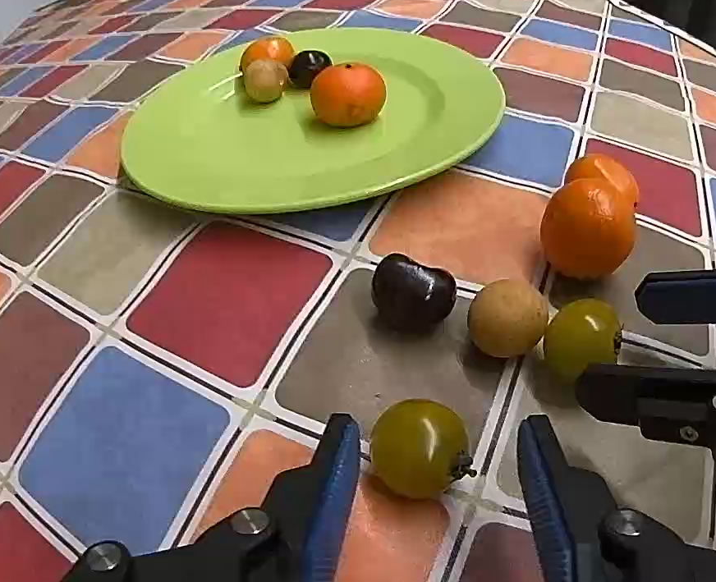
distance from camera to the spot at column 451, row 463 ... 13cm
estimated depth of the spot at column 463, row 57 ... 29cm
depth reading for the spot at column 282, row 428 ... 16cm
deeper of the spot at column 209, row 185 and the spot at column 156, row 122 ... the spot at column 156, row 122
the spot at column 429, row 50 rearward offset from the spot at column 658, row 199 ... 9cm
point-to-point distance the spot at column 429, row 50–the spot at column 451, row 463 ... 28cm
